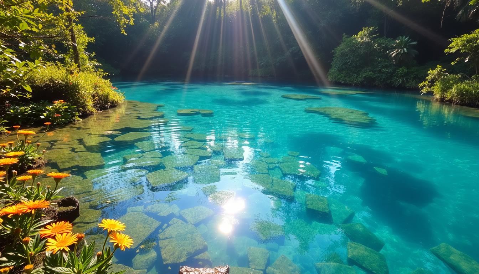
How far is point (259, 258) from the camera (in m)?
2.274
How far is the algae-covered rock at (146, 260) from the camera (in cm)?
214.5
